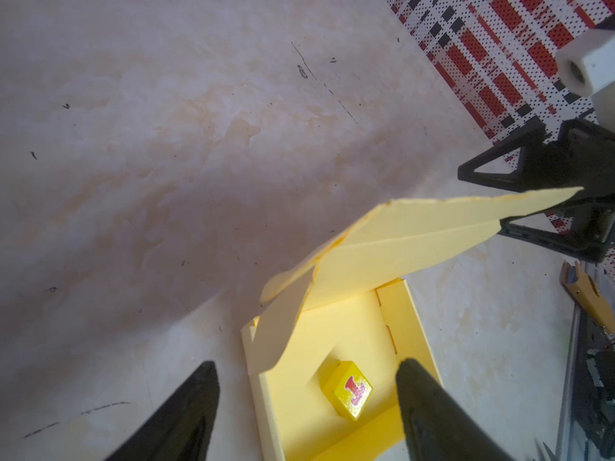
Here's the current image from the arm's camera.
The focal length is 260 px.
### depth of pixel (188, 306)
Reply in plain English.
19.9 centimeters or so.

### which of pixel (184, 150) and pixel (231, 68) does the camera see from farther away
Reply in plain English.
I think pixel (231, 68).

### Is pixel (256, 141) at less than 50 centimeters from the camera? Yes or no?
yes

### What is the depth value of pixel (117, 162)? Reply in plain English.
Maybe 21.3 centimeters.

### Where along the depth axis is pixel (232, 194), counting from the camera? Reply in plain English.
The camera is 24.8 centimeters from pixel (232, 194).

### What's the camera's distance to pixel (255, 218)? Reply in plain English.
24.9 centimeters from the camera.

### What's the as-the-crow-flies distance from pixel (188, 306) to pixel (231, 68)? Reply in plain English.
Looks like 25.3 centimeters.

